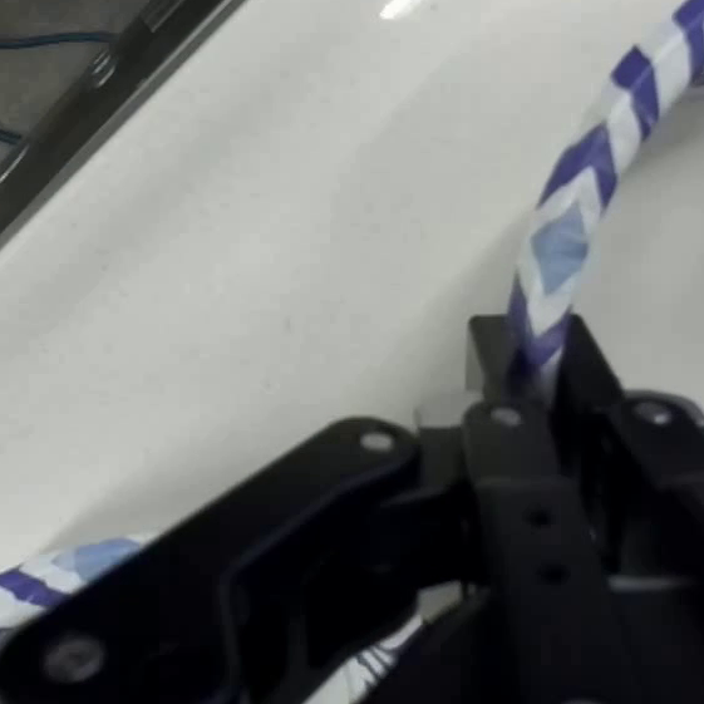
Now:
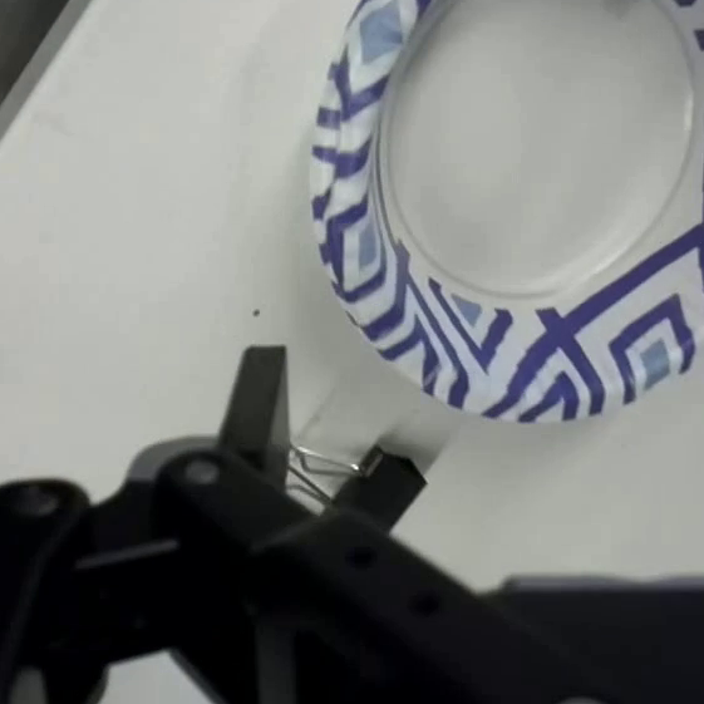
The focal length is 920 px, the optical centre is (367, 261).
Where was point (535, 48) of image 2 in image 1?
hidden
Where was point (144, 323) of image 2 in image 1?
out of view
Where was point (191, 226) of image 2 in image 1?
out of view
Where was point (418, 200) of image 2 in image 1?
out of view
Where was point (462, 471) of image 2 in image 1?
out of view
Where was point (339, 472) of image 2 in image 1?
out of view
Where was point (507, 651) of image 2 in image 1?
on the gripper
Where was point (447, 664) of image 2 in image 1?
on the gripper
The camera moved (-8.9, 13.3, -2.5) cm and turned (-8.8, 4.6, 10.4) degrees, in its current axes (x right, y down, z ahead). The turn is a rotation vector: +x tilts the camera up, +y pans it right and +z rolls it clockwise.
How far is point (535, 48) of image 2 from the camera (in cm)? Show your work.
Match in image 1: hidden, so can't triangulate
Estimated depth ≈ 25.9 cm
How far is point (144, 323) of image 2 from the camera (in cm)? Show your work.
Match in image 1: out of view, so can't triangulate
Estimated depth ≈ 26.1 cm
